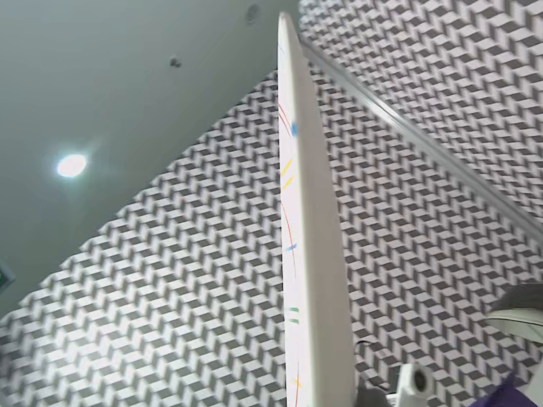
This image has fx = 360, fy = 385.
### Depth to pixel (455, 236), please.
80.7 centimeters

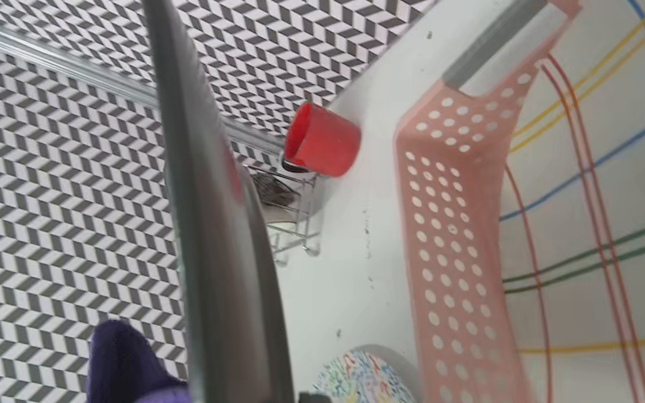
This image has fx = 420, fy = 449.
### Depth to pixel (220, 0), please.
58.8 centimeters

